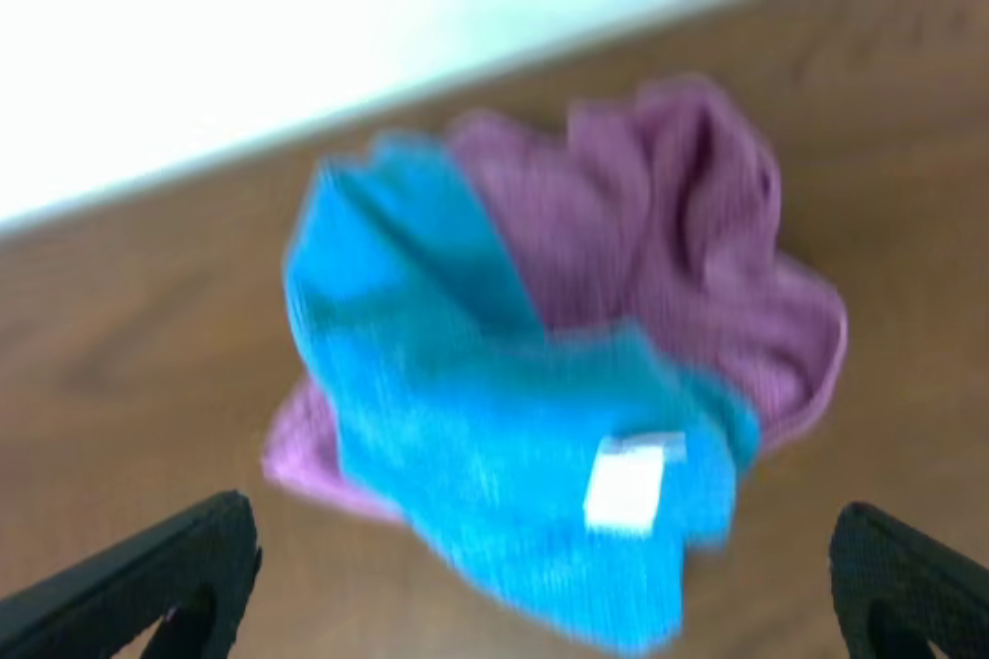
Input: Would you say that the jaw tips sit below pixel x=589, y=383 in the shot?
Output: Yes.
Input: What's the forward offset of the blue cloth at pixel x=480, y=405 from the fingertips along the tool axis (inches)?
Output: Estimated 3.1 in.
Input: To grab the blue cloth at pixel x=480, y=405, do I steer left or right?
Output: It's left for the blue cloth at pixel x=480, y=405.
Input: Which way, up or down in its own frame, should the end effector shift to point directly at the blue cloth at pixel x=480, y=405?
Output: It's down.
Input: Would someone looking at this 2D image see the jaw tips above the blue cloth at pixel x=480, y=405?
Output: No.
